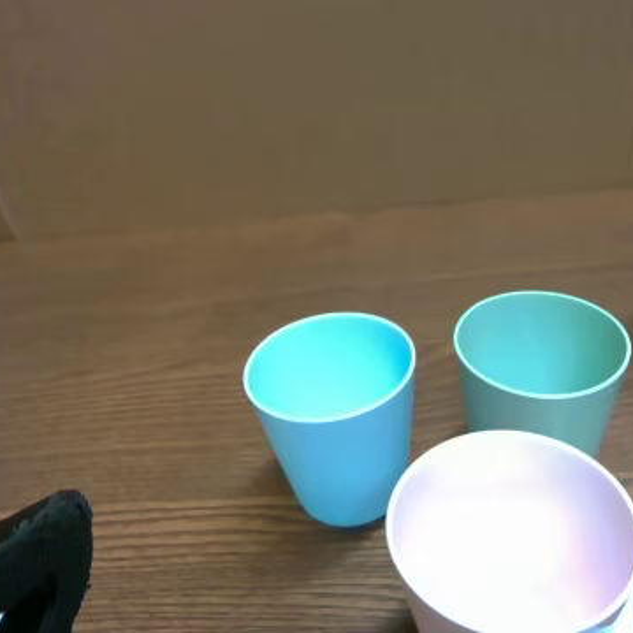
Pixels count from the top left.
Prompt: Is the gripper lined up with the green cup @ (544, 349) to within 50 mm?
(A) No
(B) Yes
Response: (A) No

Prompt: Is the pointing axis of your fingers within 49 mm of the pink cup @ (512, 519)?
(A) Yes
(B) No
Response: (B) No

Prompt: What's the approach-axis offset to the green cup @ (544, 349) from the fingertips?
(A) 99 mm
(B) 53 mm
(C) 187 mm
(D) 350 mm
Response: (C) 187 mm

Prompt: how much distance between gripper fingers and the blue cup @ (329, 368)
(A) 301 mm
(B) 196 mm
(C) 463 mm
(D) 128 mm
Response: (B) 196 mm

